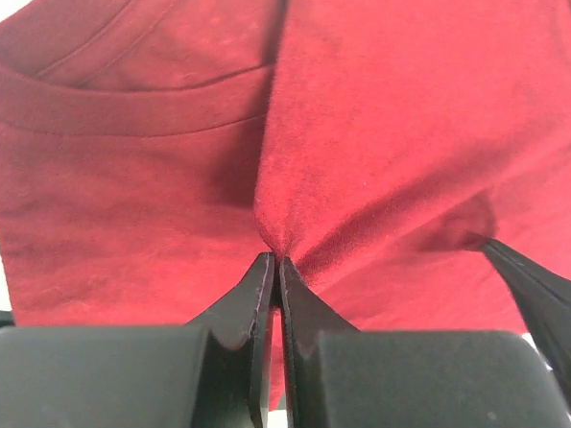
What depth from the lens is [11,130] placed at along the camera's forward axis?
0.125m

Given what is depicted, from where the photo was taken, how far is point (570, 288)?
19.2 centimetres

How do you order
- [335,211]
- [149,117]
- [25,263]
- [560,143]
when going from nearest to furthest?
[149,117] < [25,263] < [335,211] < [560,143]

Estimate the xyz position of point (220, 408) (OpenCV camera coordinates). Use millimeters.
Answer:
(-7, 22, 42)

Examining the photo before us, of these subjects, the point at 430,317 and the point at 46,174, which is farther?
the point at 430,317

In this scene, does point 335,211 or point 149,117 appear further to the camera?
point 335,211

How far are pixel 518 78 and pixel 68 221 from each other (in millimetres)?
227

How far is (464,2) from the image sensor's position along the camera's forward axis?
156mm

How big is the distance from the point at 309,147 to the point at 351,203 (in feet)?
0.171

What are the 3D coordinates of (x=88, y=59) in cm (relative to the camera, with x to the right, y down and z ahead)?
(-6.4, -5.0, 12.0)

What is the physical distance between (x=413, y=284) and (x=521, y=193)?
4.03 inches

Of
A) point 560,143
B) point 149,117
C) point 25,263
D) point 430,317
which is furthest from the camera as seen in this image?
point 430,317

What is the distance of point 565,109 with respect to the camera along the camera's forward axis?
219 mm

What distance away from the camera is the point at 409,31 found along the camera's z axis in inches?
6.16

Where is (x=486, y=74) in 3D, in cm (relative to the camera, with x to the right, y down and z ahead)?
(9.9, -6.9, 18.6)

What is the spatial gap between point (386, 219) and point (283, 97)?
10.8 cm

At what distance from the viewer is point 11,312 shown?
0.188 meters

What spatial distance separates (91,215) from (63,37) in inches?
2.84

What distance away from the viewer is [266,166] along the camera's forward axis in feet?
0.565

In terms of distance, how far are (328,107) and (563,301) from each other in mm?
153

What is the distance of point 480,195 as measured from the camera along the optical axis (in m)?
0.252

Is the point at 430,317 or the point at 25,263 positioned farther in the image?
the point at 430,317

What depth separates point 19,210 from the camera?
0.146 metres
